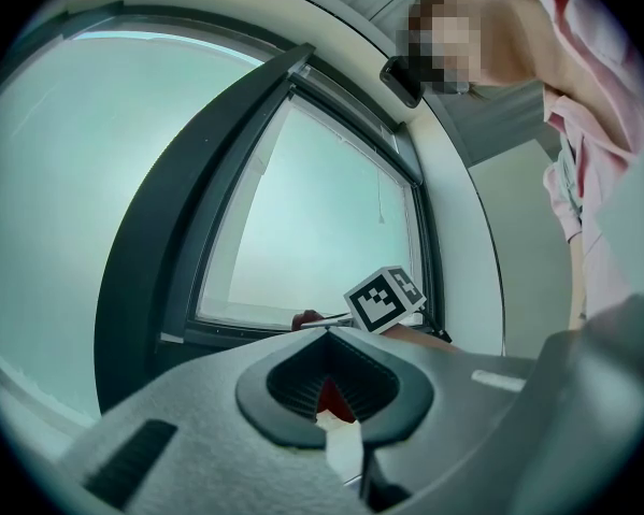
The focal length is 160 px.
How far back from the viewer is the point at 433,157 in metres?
0.803

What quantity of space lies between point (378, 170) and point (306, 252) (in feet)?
2.042

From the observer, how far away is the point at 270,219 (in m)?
0.369

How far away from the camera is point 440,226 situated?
0.725 meters

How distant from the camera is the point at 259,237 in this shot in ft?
1.140

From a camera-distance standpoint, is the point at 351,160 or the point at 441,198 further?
the point at 441,198

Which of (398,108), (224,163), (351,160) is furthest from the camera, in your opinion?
(398,108)

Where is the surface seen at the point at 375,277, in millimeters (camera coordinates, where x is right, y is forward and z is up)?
(66, 195, -26)

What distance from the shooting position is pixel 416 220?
0.756m

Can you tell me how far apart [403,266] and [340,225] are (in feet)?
1.264

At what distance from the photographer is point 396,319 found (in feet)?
0.560

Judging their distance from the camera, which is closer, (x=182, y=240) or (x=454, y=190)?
(x=182, y=240)

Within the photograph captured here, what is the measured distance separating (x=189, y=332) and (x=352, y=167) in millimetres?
700

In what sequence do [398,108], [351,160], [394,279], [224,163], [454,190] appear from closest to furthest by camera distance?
1. [394,279]
2. [224,163]
3. [351,160]
4. [454,190]
5. [398,108]

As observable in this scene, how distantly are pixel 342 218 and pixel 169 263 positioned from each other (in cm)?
45.0

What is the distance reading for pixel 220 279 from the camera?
287mm

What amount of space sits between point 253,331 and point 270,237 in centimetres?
20.6

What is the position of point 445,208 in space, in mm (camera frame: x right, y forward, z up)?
(655, 718, 256)

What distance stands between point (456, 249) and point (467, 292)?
0.206 metres

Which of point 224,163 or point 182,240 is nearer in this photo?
point 182,240

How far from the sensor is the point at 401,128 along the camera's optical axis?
101.3 cm

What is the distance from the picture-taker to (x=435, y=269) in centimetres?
66.8

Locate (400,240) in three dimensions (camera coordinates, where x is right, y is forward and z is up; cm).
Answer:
(36.2, 70.5, 7.7)
